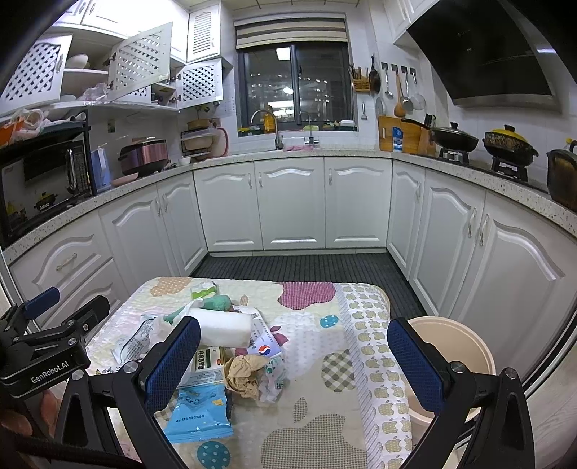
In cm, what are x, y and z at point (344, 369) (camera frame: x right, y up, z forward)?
(7.7, -15.9, 28.0)

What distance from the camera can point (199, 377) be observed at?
246 millimetres

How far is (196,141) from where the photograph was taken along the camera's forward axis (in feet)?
5.246

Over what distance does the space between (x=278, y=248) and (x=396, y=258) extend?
2.787 feet

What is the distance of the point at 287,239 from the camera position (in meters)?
1.622

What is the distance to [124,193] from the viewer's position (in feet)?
2.455

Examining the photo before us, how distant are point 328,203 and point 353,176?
24.9cm

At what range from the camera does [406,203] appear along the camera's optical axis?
1163 mm

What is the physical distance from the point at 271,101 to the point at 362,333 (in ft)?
7.004

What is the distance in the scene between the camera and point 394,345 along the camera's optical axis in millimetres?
96

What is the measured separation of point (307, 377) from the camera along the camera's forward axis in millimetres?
274

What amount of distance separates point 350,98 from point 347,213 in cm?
121.8

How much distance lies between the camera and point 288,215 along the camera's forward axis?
152.5 centimetres

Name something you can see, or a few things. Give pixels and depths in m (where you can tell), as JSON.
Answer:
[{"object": "blue packet", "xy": [200, 411]}, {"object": "white roll", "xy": [224, 327], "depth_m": 0.285}, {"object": "beige bin", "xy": [458, 346], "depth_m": 0.378}, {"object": "brown paper wad", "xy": [245, 373], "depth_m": 0.241}]

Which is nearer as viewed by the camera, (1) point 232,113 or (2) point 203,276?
(2) point 203,276

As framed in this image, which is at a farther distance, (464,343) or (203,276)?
(203,276)

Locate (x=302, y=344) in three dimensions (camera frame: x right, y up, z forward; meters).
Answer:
(0.019, -0.137, 0.329)

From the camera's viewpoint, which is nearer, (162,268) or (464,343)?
(464,343)
